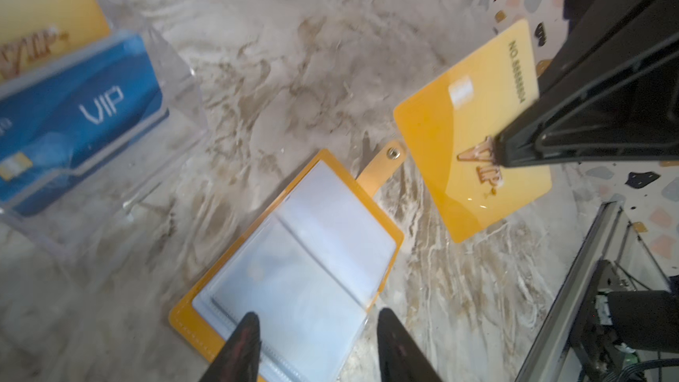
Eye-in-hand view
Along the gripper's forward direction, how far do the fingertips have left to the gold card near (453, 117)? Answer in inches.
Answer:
1.6 inches
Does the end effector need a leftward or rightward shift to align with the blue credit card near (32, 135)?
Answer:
Left
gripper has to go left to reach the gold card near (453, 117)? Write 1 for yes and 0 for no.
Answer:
0
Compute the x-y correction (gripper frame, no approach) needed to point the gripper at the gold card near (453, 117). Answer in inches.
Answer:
Right: 2.1 inches, then up: 2.4 inches
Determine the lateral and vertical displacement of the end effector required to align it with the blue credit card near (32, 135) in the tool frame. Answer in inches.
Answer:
Left: 4.8 inches, then up: 2.0 inches
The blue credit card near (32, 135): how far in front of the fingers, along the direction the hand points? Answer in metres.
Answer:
0.050 metres
